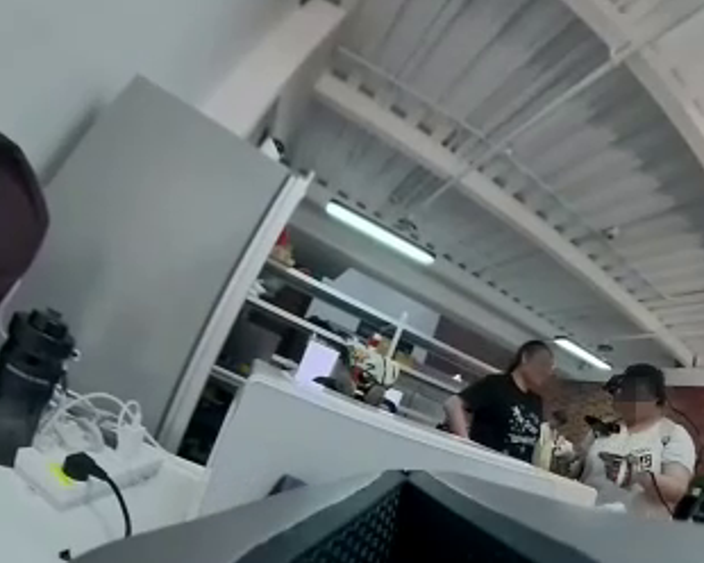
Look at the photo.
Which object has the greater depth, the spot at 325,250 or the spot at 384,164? The spot at 325,250 is farther.
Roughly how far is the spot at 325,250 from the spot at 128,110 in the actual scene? Around 3.17 m.
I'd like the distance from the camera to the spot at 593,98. 1.54 m or so.
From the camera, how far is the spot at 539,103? I'd estimate 1.78 m.
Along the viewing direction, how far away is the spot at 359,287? 4.03 m or so.
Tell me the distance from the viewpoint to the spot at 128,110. About 0.75 m from the camera.
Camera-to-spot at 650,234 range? 2.15 m.
